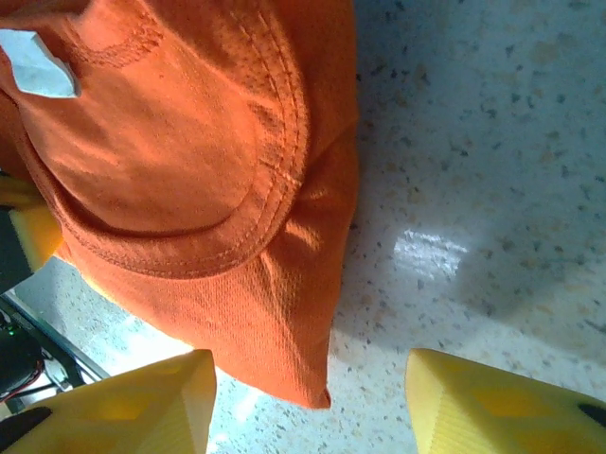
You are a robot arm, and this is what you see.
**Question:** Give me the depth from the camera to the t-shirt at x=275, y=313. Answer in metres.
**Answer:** around 0.106 m

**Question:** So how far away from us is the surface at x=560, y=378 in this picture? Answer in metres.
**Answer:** around 0.095 m

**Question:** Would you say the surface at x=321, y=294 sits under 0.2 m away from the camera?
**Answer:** yep

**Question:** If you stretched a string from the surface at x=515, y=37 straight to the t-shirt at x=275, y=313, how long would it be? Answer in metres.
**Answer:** around 0.086 m

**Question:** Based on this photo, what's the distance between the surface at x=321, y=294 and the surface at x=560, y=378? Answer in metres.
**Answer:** around 0.065 m

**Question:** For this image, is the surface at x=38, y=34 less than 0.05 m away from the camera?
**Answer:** nope

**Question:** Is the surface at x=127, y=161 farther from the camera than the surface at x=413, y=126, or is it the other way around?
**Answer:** the surface at x=127, y=161

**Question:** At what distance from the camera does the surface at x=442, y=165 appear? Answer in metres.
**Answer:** around 0.090 m

